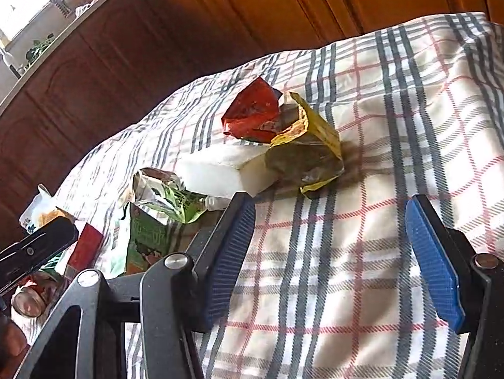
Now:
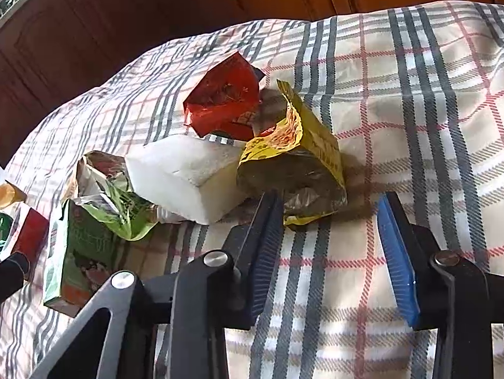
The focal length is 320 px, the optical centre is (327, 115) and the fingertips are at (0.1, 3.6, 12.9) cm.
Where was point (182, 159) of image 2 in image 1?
[224, 155]
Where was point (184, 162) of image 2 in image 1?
[226, 156]
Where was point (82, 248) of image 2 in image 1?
[142, 239]
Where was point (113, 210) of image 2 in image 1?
[168, 206]
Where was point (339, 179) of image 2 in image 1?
[338, 154]
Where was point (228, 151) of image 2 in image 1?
[258, 148]
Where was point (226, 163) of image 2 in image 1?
[257, 154]
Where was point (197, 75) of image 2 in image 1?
[228, 101]
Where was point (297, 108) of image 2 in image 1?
[304, 108]
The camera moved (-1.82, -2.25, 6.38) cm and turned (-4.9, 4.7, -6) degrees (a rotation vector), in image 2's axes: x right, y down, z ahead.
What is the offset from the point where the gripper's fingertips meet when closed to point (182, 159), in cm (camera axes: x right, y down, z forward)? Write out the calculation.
In image 1: (224, 155)
Lens distortion: large, but it mostly cancels out here
With the camera's turn undone = (224, 155) rotated by (4.9, -4.7, 6) degrees = (193, 116)
Parallax in y = 116 − 159 = -43 px
Pixels from centre = 116 − 115 = 1 px
Depth = (focal length × move down − pixels from centre × move ahead) ÷ parallax = (320 × (-2.25) − 1 × 6.38) ÷ (-43) = (-720 − 6.38) ÷ (-43) = -726.38 ÷ (-43) = 16.9 cm
Right of the camera ≈ -8.3 cm
Down from the camera ≈ 2.5 cm
From the fingertips = (right, down, depth) − fingertips = (-8.3, 2.5, 16.9) − (0.1, 3.6, 12.9) = (-8.4, -1.1, 4.0) cm
Would the fingertips close on that exact spot? no
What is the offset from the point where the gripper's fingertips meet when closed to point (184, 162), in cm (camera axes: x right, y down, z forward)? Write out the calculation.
In image 1: (226, 156)
Lens distortion: large, but it mostly cancels out here
With the camera's turn undone = (226, 156) rotated by (4.9, -4.7, 6) degrees = (195, 117)
Parallax in y = 117 − 162 = -45 px
Pixels from centre = 117 − 115 = 2 px
Depth = (focal length × move down − pixels from centre × move ahead) ÷ parallax = (320 × (-2.25) − 2 × 6.38) ÷ (-45) = (-720 − 12.76) ÷ (-45) = -732.76 ÷ (-45) = 16.3 cm
Right of the camera ≈ -7.9 cm
Down from the camera ≈ 2.6 cm
From the fingertips = (right, down, depth) − fingertips = (-7.9, 2.6, 16.3) − (0.1, 3.6, 12.9) = (-8.0, -1.0, 3.4) cm
Would the fingertips close on that exact spot? no
